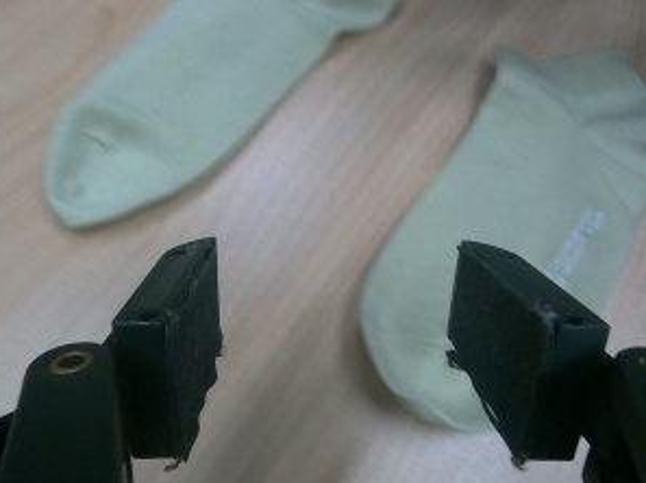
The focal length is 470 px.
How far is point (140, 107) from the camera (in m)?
0.203
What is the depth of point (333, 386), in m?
0.163
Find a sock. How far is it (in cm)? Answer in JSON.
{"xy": [577, 146], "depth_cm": 20.2}
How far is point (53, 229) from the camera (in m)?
0.180
